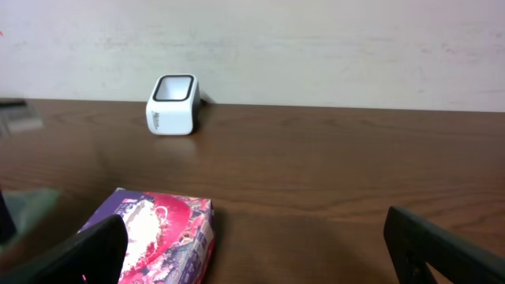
- Is the package @ (x=169, y=220) positioned to the left or right of the gripper in this frame?
- Left
- How far is the package @ (x=169, y=220) in front of your fingers, counting only the direction they point (mm)?
- Roughly 115 mm
